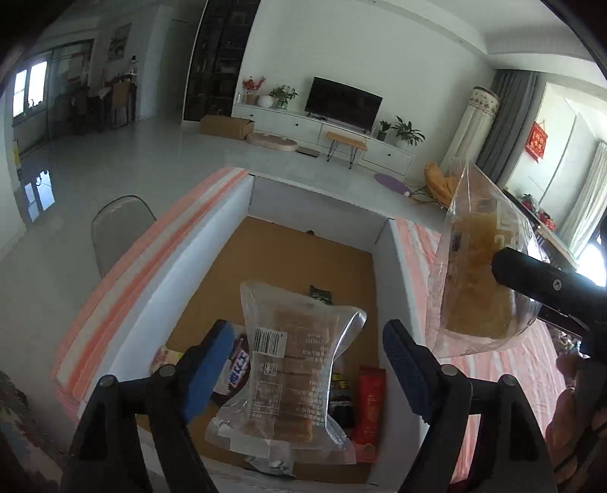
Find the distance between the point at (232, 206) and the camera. approx. 38.1 cm
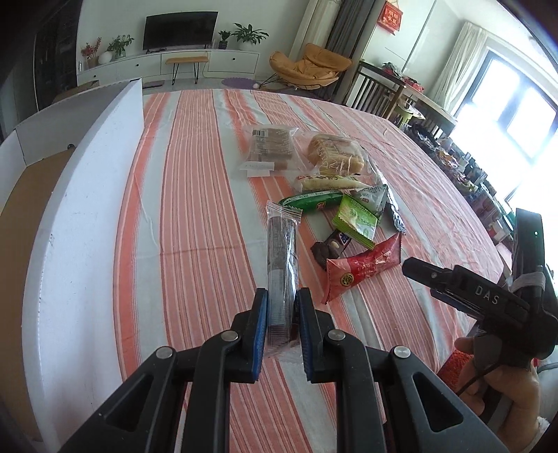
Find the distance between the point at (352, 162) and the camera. approx. 28.8 cm
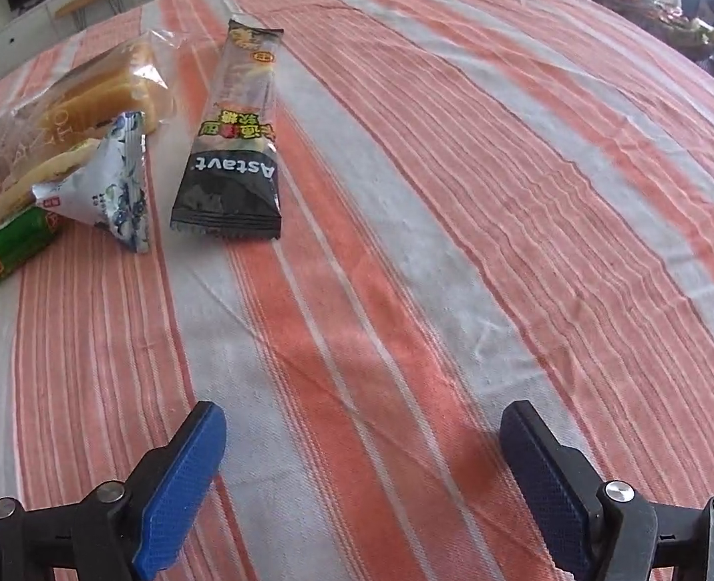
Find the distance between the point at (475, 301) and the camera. approx. 13.9 cm
